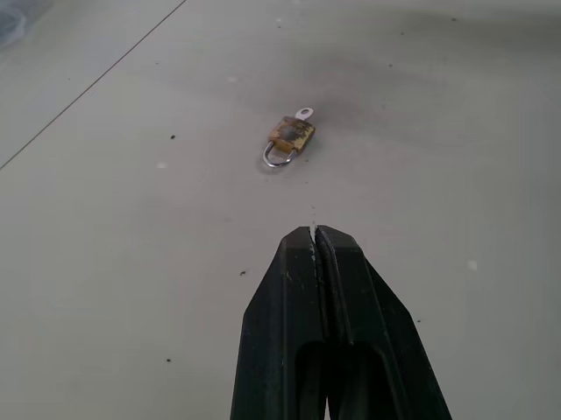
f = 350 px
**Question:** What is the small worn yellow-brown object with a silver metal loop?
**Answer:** It is a padlock.

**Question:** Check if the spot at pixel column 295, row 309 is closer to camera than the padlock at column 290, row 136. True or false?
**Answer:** true

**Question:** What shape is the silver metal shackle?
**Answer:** It is a curved U shape.

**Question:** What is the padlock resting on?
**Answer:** It is lying on a pale, speckled flat surface.

